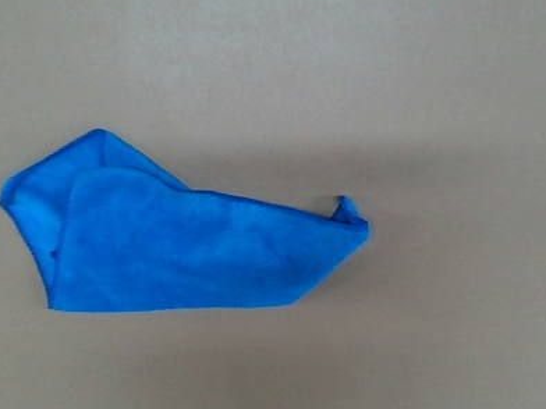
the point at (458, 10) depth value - 42 cm
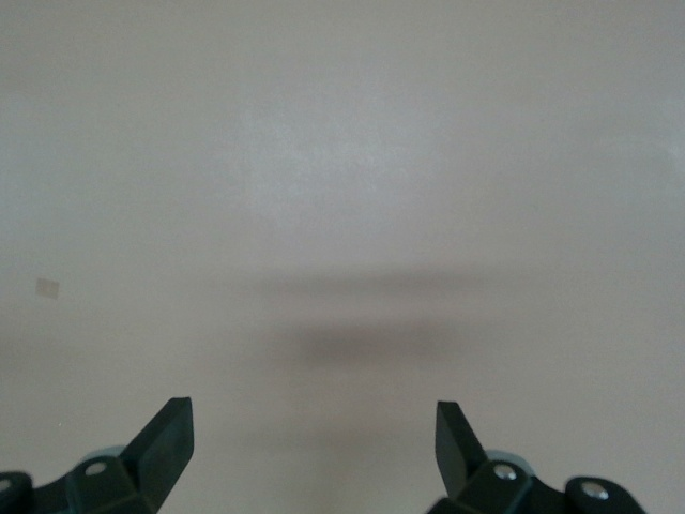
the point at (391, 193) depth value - 54 cm
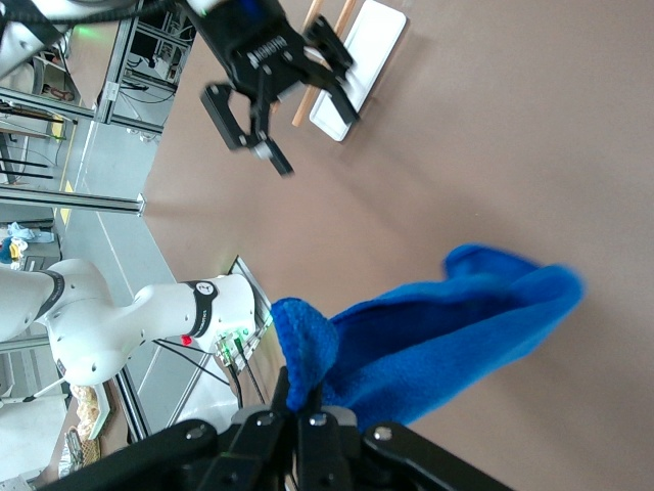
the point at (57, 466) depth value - 174 cm
